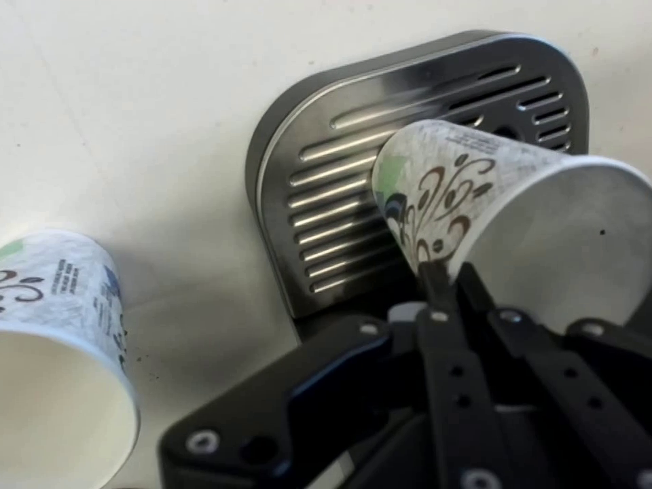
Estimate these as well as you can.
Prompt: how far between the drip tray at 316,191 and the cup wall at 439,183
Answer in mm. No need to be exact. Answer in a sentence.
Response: They're about 83 mm apart.

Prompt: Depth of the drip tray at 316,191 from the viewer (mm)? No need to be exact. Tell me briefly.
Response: Roughly 258 mm.

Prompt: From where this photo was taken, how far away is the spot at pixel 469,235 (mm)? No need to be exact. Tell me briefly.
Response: About 159 mm from the camera.

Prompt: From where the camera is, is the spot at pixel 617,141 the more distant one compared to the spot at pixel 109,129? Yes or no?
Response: yes

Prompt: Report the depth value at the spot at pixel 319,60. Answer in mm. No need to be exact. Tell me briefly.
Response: Depth: 266 mm.

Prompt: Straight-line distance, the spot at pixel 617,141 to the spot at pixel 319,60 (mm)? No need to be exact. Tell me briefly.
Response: About 232 mm apart.

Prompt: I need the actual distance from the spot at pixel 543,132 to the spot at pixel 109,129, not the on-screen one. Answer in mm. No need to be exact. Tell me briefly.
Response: About 233 mm, straight-line.

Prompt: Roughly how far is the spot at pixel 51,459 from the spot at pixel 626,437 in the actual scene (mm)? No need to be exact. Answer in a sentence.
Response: It's about 217 mm.

